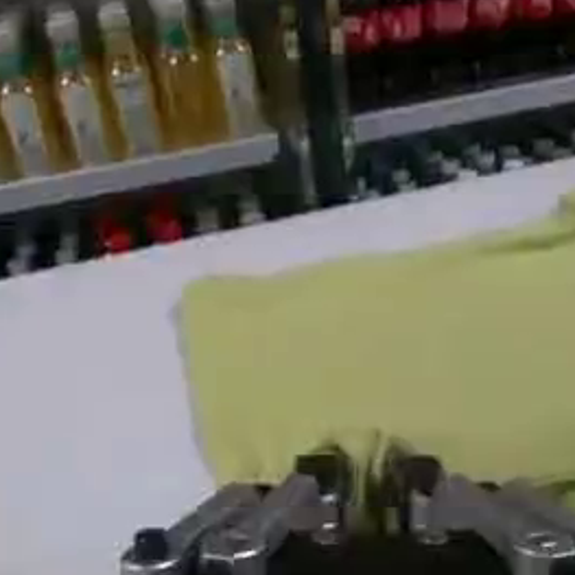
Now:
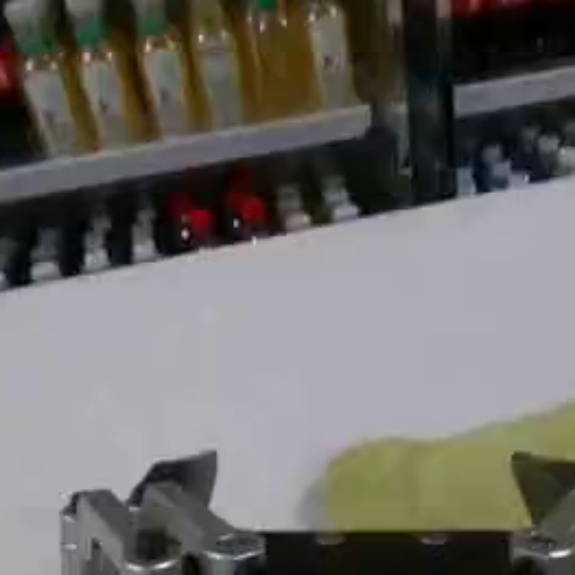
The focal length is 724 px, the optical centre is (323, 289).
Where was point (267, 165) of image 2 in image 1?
[185, 191]
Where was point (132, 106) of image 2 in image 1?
[50, 136]
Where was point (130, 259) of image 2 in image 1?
hidden
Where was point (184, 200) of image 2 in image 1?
[105, 224]
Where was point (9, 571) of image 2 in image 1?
out of view
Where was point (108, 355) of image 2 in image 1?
out of view
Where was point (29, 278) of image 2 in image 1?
out of view
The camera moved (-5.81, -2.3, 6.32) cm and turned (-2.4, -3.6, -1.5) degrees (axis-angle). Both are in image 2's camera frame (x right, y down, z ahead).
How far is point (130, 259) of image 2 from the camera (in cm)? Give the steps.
Match in image 1: hidden, so can't triangulate
Estimated depth ≈ 103.0 cm
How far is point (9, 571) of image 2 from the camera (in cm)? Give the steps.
Match in image 1: out of view, so can't triangulate
Estimated depth ≈ 25.6 cm
